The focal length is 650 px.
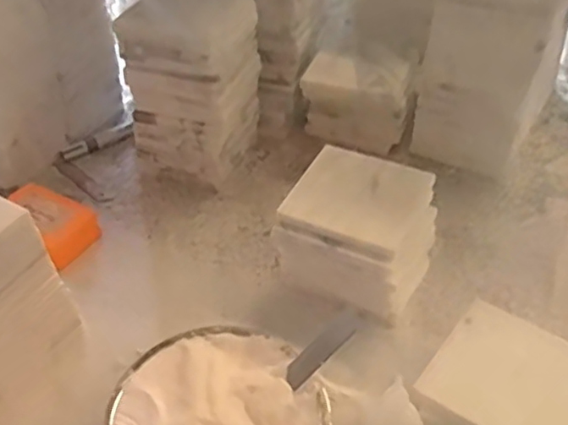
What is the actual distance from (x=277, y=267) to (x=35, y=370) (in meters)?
0.23

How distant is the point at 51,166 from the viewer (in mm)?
736

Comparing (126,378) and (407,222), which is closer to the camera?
(126,378)

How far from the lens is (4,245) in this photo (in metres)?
0.44

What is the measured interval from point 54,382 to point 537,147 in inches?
22.01

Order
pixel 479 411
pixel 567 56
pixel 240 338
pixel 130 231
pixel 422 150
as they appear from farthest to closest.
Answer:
1. pixel 567 56
2. pixel 422 150
3. pixel 130 231
4. pixel 240 338
5. pixel 479 411

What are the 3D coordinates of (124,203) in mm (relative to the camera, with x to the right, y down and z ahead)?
(-172, -10, 690)

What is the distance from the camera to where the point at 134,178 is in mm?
722

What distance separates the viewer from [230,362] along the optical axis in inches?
18.42

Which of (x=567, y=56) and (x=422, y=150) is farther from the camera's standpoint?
(x=567, y=56)

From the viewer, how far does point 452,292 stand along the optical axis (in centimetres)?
57.5

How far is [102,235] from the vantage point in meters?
0.63

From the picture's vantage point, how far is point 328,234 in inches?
20.27

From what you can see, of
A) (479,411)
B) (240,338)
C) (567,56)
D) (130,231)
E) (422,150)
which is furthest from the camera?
(567,56)

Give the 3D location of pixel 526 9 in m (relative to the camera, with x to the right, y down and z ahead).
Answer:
(0.204, -0.171, 0.568)

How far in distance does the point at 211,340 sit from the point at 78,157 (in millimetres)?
361

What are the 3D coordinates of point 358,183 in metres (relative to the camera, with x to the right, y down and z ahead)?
(0.062, -0.024, 0.552)

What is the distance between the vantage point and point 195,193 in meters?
0.68

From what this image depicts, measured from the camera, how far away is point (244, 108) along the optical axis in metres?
0.69

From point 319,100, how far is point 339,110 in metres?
0.03

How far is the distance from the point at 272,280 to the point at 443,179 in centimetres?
22.5

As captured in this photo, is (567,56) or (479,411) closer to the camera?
(479,411)

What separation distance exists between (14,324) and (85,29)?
379mm
